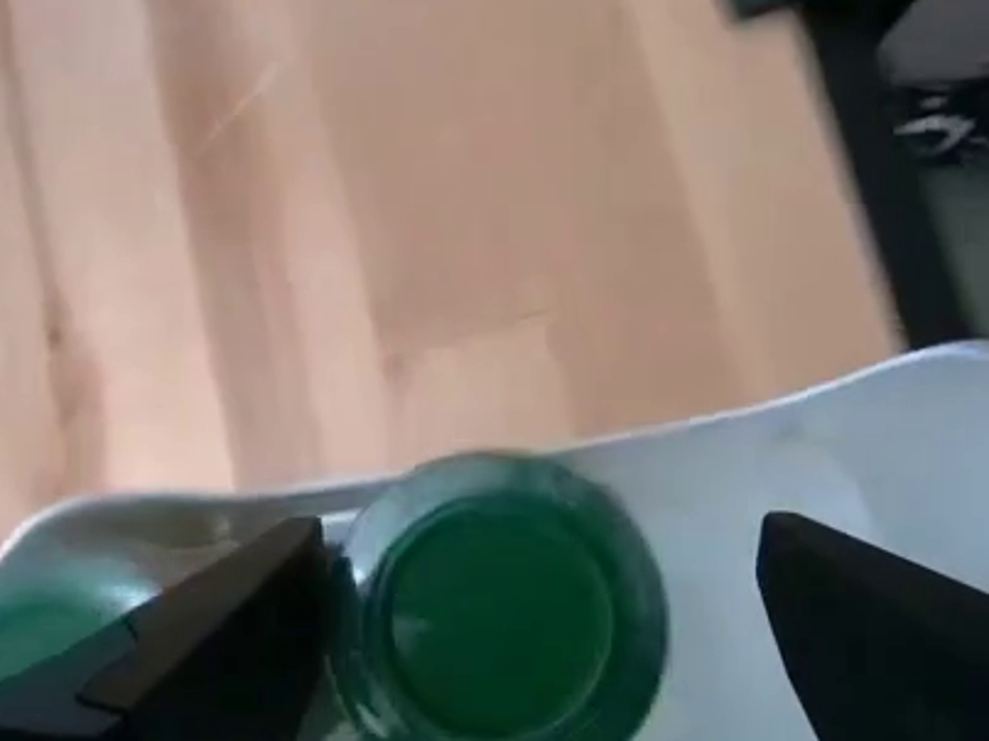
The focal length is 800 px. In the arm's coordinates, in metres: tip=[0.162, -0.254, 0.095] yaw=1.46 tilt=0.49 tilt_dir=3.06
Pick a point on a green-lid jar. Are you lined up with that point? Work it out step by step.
Green-lid jar: pixel (499, 619)
Spot straight below the gripper: (534, 556)
Offset right in the image ~ -0.005 m
Offset up in the image ~ -0.008 m
Image right, in the arm's axes = (cos(yaw), sin(yaw)) = (cos(1.46), sin(1.46)) = (0.111, 0.994)
Image up, in the arm's axes = (-sin(yaw), cos(yaw)) = (-0.994, 0.111)
Move = offset right * image right + offset up * image up = -0.005 * (0.111, 0.994) + (-0.008) * (-0.994, 0.111) = (0.007, -0.006) m
Goal = tip + move = (0.162, -0.254) + (0.007, -0.006) = (0.169, -0.260) m
Distance to move = sqrt(0.007**2 + (-0.006)**2) = 0.009 m
Lined up (within 0.02 m)? 0.009 < 0.02, so yes
